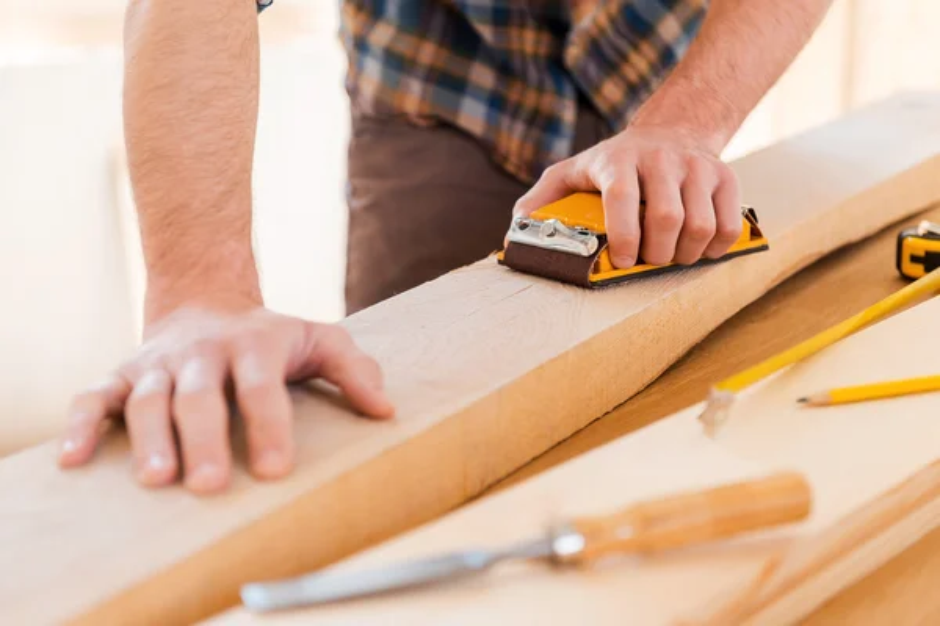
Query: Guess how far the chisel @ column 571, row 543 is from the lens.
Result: 72 centimeters
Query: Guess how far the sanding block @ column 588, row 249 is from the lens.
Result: 100 centimeters
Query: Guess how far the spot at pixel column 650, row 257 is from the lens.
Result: 102 centimeters
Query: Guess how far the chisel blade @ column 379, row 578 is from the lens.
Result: 71 centimeters
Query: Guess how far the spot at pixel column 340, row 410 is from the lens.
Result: 86 centimeters
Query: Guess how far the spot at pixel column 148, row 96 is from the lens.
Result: 104 centimeters
